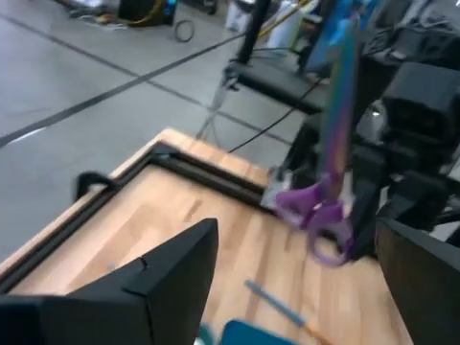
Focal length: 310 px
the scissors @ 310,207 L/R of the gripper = right
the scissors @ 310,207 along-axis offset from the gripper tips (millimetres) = 97
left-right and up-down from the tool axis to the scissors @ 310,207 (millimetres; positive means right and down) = (16, 38)
